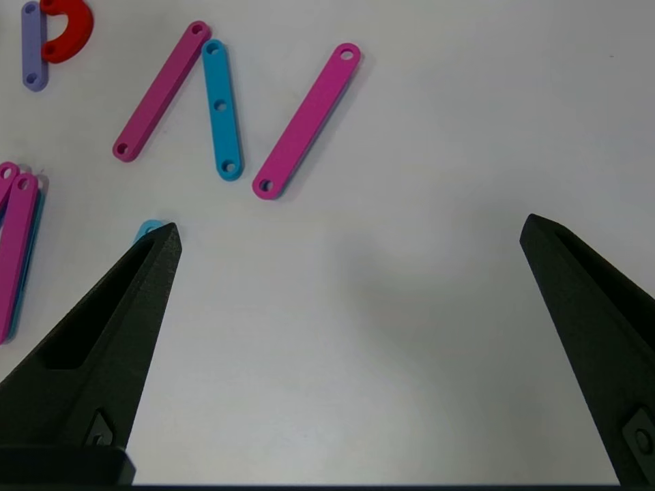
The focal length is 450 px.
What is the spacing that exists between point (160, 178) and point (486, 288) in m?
0.24

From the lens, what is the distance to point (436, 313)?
0.28 m

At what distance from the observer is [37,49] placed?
364mm

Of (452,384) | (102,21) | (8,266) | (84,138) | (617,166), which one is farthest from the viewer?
(102,21)

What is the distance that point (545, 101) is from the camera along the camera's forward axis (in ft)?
1.00

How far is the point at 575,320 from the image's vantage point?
100 millimetres

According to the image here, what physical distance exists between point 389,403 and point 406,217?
119 mm

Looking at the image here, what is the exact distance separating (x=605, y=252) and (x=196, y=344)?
0.873ft

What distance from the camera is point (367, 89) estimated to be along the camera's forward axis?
324 millimetres

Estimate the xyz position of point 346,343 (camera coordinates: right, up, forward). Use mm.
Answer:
(12, -62, 280)

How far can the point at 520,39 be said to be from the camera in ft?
1.05

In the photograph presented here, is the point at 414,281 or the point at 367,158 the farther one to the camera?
the point at 367,158

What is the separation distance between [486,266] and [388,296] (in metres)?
0.06

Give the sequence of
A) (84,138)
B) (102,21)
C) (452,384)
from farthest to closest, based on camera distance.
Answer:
(102,21), (84,138), (452,384)

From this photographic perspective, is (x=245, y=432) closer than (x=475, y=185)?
Yes

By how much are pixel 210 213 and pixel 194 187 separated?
0.083 feet

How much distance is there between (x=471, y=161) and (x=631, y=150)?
0.10 metres

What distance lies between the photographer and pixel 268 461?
0.27 metres

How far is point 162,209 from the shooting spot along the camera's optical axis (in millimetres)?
320

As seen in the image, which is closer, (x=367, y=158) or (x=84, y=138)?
(x=367, y=158)

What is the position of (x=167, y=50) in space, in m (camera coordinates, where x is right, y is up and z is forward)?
(-0.129, 0.157, 0.356)

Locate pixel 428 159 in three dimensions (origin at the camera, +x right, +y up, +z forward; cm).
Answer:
(6.9, 5.9, 30.5)

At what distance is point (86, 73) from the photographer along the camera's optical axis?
0.36 m
